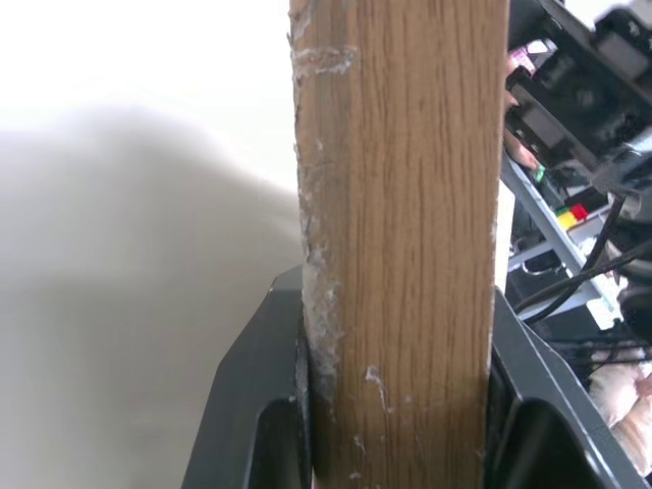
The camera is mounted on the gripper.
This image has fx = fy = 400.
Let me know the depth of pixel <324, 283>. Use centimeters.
Roughly 6.1 centimeters from the viewpoint.
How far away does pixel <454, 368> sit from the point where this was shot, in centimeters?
Close to 6.1 centimeters.
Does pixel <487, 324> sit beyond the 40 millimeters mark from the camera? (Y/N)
Y
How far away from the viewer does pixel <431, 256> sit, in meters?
Depth: 0.059 meters.
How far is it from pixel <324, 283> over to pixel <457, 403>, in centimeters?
2.8 centimeters
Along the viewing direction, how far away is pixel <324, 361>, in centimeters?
Roughly 6.1 centimeters from the viewpoint.
